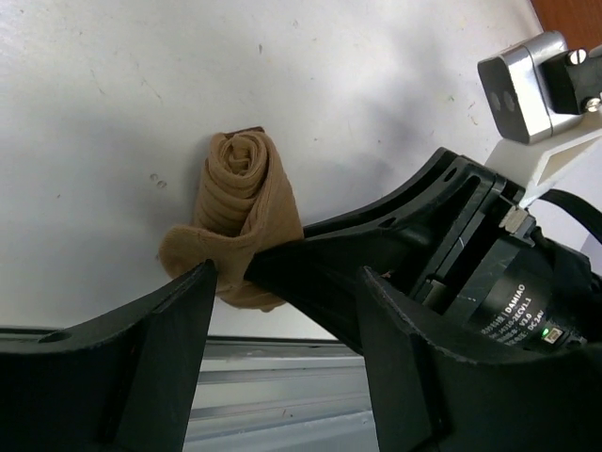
Looking at this photo, is the spot at (381, 316) or the spot at (24, 112) farther from where the picture was taken?
A: the spot at (24, 112)
B: the spot at (381, 316)
=> A: the spot at (24, 112)
How far is the spot at (367, 164) from the spot at (91, 400)?
A: 4.8 centimeters
B: 2.2 centimeters
C: 22.4 centimeters
D: 10.4 centimeters
=> C: 22.4 centimeters
What's the depth to the spot at (167, 228)?
A: 11.3 centimeters
B: 6.7 centimeters
C: 19.1 centimeters
D: 3.9 centimeters
=> C: 19.1 centimeters
Distance of the spot at (324, 166) from the lens?
A: 11.6 centimeters
B: 48.2 centimeters
C: 23.7 centimeters
=> C: 23.7 centimeters
What's the distance to the spot at (323, 398) from the camera position?
A: 32.6 centimeters
B: 19.7 centimeters
=> A: 32.6 centimeters
